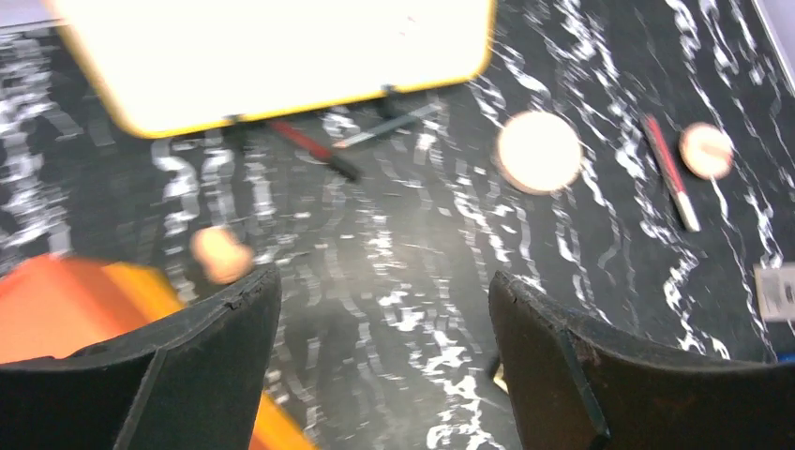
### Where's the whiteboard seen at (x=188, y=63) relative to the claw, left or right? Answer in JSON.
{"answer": "left"}

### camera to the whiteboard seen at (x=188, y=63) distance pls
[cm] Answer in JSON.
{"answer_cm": 34.3}

